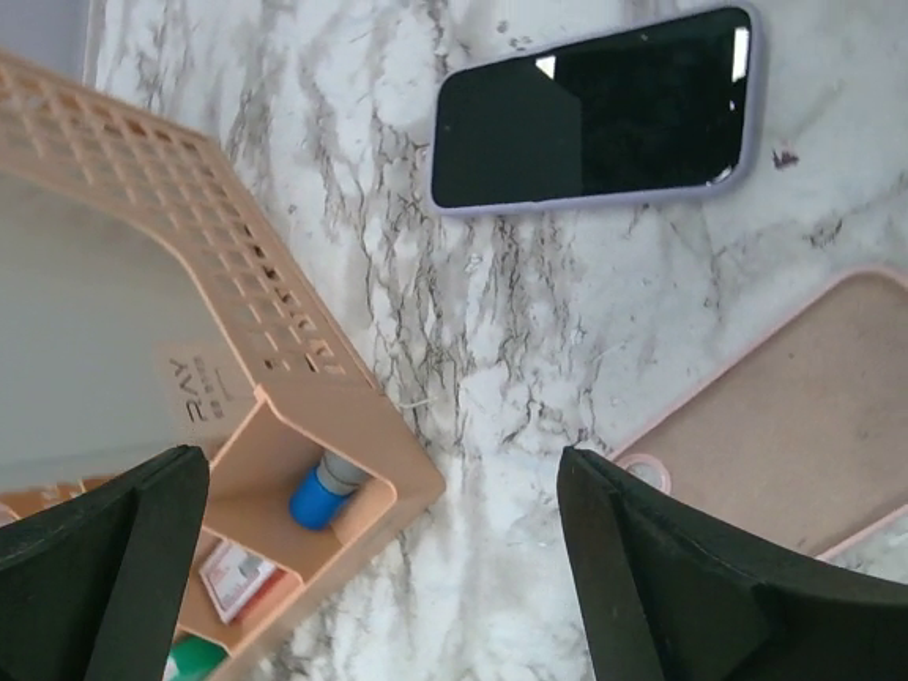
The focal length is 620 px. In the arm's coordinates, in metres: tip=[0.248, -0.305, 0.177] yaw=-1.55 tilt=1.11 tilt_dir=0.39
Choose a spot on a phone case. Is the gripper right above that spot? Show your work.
Phone case: pixel (755, 66)
Spot straight below the gripper: (602, 460)
Offset right in the picture ≈ 0.072 m
Offset up in the picture ≈ 0.150 m
Picture right, in the arm's axes = (cos(yaw), sin(yaw)) = (cos(-1.55), sin(-1.55)) = (0.021, -1.000)
Picture up, in the arm's axes = (-sin(yaw), cos(yaw)) = (1.000, 0.021)
Move = offset right × picture right + offset up × picture up = 0.072 × (0.021, -1.000) + 0.150 × (1.000, 0.021) = (0.152, -0.069) m
New position = tip + move = (0.248, -0.305) + (0.152, -0.069) = (0.400, -0.374) m
Distance to move = √(0.152² + (-0.069)²) = 0.167 m
Lined up (within 0.02 m)? 0.167 ≥ 0.02, so no
